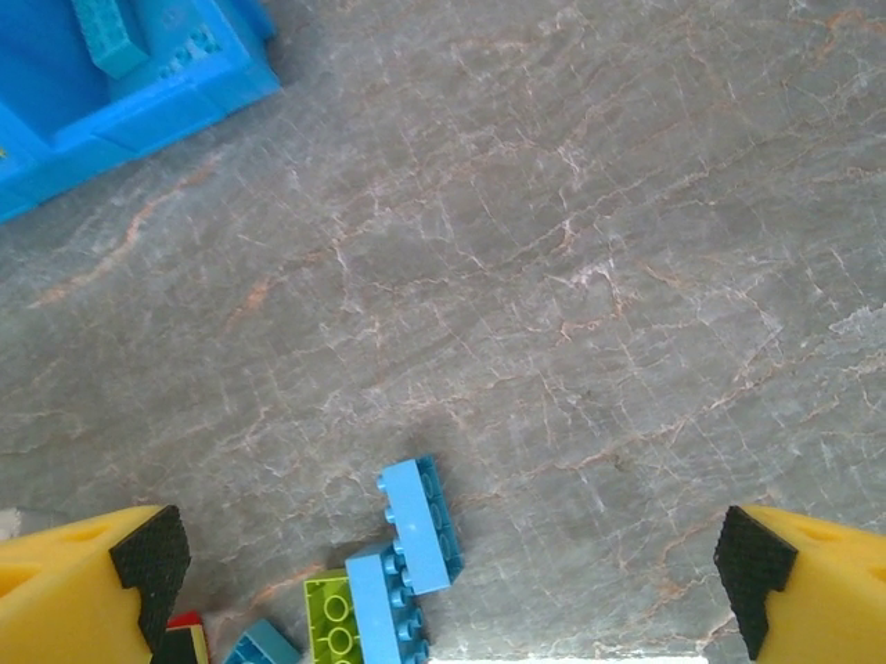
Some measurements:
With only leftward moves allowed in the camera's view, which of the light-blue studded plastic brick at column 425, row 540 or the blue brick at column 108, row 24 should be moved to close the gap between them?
the light-blue studded plastic brick
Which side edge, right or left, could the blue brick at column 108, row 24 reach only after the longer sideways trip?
right
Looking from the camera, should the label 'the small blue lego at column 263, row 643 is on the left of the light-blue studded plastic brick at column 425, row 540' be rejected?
no
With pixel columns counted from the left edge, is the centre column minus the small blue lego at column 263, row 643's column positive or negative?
positive
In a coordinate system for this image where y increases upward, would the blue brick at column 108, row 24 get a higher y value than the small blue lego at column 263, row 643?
yes
